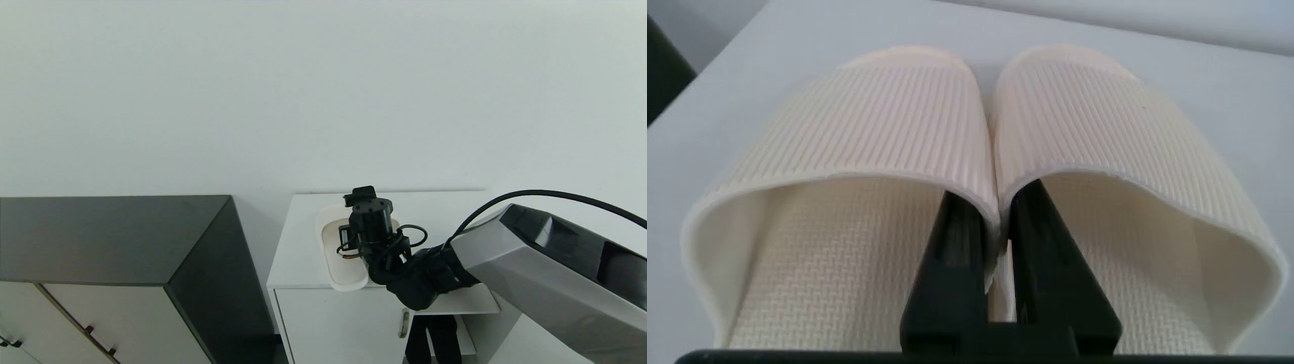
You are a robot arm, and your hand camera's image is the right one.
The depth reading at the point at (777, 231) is 143 mm.
